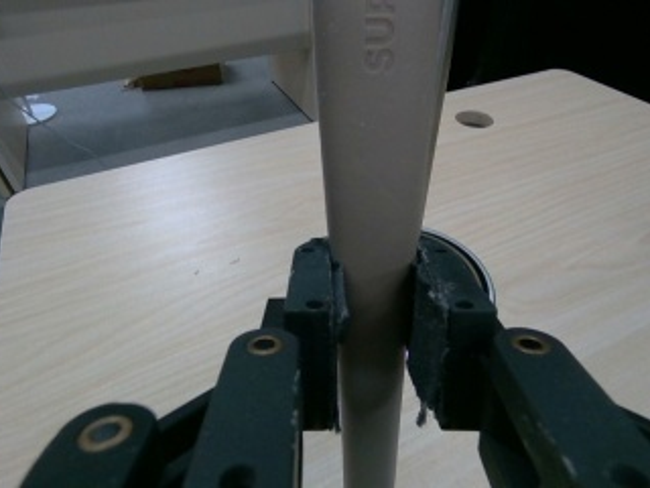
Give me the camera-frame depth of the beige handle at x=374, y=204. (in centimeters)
8.5 centimeters.
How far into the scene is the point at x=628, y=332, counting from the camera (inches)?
12.9 inches.
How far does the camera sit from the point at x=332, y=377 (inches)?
3.1 inches.
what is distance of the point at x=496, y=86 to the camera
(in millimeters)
662 millimeters.
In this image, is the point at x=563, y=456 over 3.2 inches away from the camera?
No.
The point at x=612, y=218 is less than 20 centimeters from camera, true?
No.
